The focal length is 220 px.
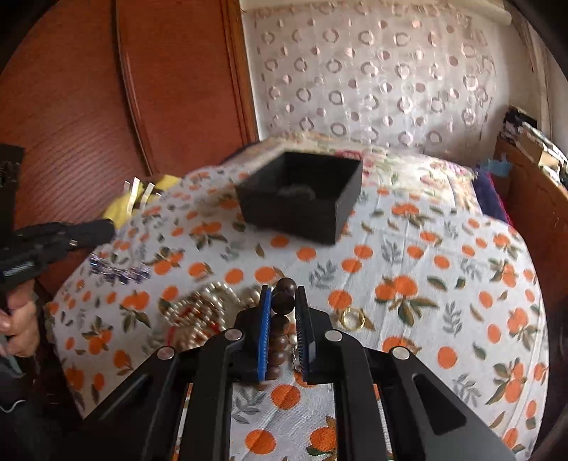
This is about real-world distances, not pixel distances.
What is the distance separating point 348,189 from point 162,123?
0.949 m

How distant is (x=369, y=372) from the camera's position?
5.8 centimetres

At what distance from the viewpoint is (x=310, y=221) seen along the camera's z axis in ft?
0.751

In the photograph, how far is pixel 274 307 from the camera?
11.3 centimetres

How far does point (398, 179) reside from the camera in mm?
883

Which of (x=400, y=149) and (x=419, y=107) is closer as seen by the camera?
(x=419, y=107)

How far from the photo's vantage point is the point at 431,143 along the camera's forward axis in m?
1.520

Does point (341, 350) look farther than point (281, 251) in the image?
No

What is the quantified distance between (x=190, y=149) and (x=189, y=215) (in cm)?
84.2

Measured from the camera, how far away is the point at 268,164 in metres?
0.301

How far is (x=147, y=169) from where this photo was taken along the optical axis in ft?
2.669

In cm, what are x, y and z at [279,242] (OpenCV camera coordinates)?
(-0.4, 0.4, 25.4)

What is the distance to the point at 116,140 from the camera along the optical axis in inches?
24.79

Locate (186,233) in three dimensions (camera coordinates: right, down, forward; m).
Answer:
(-0.138, -0.009, 0.293)

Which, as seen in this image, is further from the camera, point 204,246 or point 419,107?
point 419,107

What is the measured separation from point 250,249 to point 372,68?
6.634 feet

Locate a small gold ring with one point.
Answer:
(353,318)

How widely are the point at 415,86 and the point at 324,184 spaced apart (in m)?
1.884
